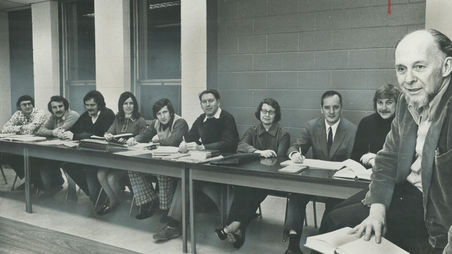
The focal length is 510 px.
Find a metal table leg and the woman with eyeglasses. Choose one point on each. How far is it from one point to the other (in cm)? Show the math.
Metal table leg: at (184, 210), depth ~ 442.7 cm
Woman with eyeglasses: at (267, 148), depth ~ 423.2 cm
Gap across the image ~ 89.1 cm
Depth gap = 442.7 - 423.2 = 19.5 cm
Distance = sqrt(gap across the image**2 + depth gap**2) = sqrt(89.1**2 + 19.5**2) = 91.2 cm
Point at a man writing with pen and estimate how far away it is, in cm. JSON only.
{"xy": [323, 148], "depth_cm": 369.1}
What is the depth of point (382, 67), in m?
3.02
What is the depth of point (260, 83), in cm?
343.6
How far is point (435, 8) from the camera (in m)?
2.81
